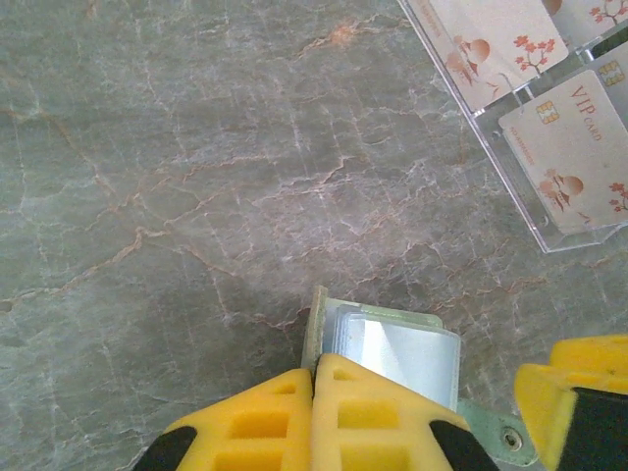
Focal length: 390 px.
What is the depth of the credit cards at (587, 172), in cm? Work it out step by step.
True size ≈ 8.5 cm
Edges: (544, 94), (615, 222)
Size in pixels = √((615 - 544)² + (222 - 94)²) = 146 px
Depth = focal length · true size / size in pixels = 390 · 8.5 / 146 = 22.7 cm
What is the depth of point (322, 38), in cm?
21.1
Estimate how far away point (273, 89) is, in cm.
19.8
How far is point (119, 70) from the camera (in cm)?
17.5
